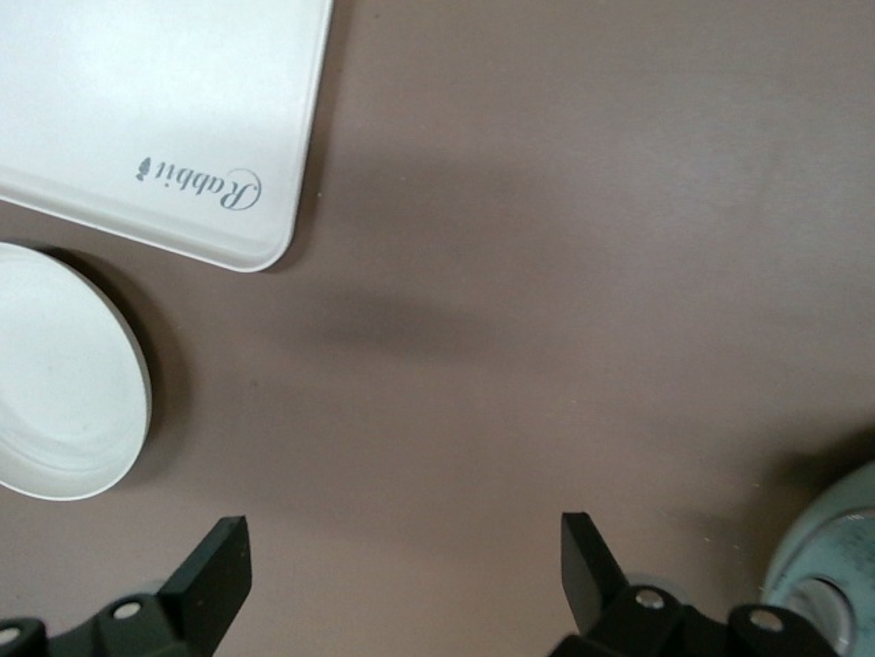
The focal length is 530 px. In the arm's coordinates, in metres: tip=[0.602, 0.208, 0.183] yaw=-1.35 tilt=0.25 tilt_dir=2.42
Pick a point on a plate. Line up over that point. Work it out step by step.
Plate: at (55, 397)
Going straight down, the gripper lands at: (478, 350)
Error right in the picture ≈ -0.329 m
Error up in the picture ≈ -0.051 m
Picture right, in the arm's axes = (cos(yaw), sin(yaw)) = (cos(-1.35), sin(-1.35)) = (0.219, -0.976)
Picture up, in the arm's axes = (-sin(yaw), cos(yaw)) = (0.976, 0.219)
Move = error right * picture right + error up * picture up = -0.329 * (0.219, -0.976) + (-0.051) * (0.976, 0.219) = (-0.122, 0.310) m
New position = tip + move = (0.602, 0.208) + (-0.122, 0.310) = (0.480, 0.518) m
Distance to move = sqrt((-0.122)^2 + 0.310^2) = 0.333 m
Lined up before moving (within 0.02 m)? 0.333 >= 0.02, so no
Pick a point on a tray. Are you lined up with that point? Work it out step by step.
Tray: at (149, 111)
Going straight down, the gripper lands at: (478, 350)
Error right in the picture ≈ -0.208 m
Error up in the picture ≈ 0.150 m
Picture right, in the arm's axes = (cos(yaw), sin(yaw)) = (cos(-1.35), sin(-1.35)) = (0.219, -0.976)
Picture up, in the arm's axes = (-sin(yaw), cos(yaw)) = (0.976, 0.219)
Move = error right * picture right + error up * picture up = -0.208 * (0.219, -0.976) + 0.150 * (0.976, 0.219) = (0.101, 0.236) m
New position = tip + move = (0.602, 0.208) + (0.101, 0.236) = (0.703, 0.444) m
Distance to move = sqrt(0.101^2 + 0.236^2) = 0.257 m
Lined up (within 0.02 m)? 0.257 >= 0.02, so no
